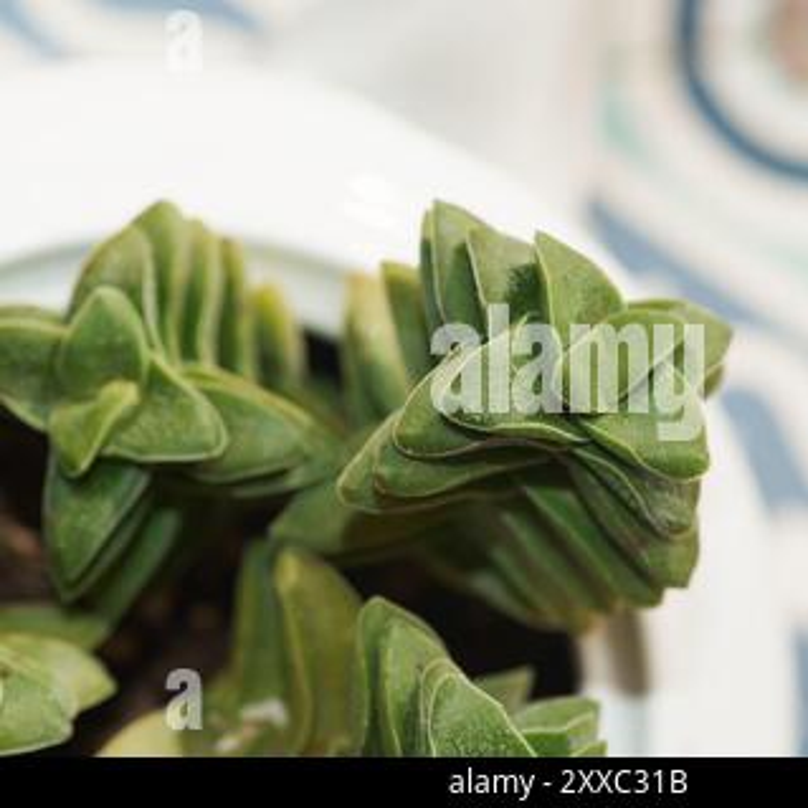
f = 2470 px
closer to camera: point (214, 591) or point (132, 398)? Point (132, 398)
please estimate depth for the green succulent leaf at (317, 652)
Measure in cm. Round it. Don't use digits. Twenty-two centimetres
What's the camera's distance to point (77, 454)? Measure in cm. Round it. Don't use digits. Twenty-one centimetres
